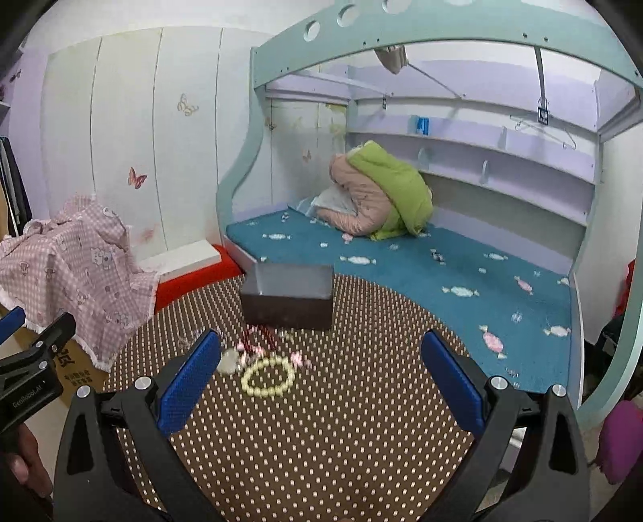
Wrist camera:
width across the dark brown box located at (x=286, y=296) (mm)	139
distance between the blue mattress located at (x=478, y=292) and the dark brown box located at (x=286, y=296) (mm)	935
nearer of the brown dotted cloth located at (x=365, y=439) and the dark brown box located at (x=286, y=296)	brown dotted cloth
